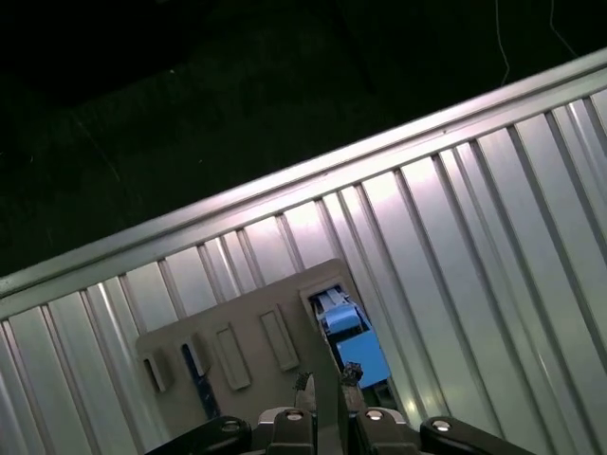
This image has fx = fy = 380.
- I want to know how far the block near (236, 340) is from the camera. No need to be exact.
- 337 millimetres from the camera.
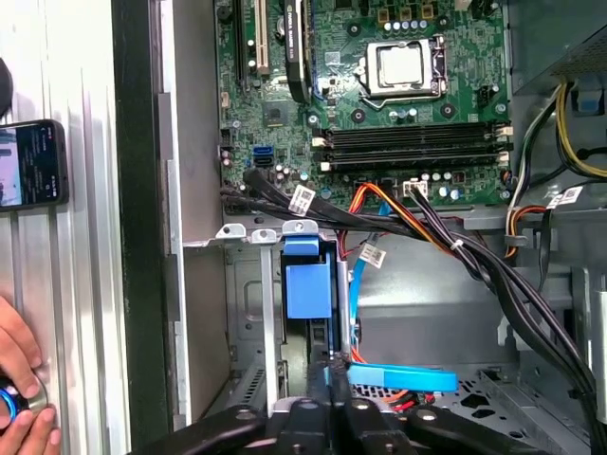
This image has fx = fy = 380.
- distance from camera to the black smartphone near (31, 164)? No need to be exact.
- Somewhere near 343 millimetres.
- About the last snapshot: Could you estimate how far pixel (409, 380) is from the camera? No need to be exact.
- 169 millimetres from the camera.
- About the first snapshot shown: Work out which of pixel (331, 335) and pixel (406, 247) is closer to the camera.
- Pixel (331, 335) is closer.
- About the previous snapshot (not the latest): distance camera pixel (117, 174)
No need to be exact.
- Approximately 1149 millimetres.
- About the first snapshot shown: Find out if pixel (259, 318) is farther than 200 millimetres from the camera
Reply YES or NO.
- YES
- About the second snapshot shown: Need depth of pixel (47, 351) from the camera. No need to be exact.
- 356 millimetres or so.
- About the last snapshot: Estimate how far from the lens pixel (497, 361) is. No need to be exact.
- Around 327 millimetres.
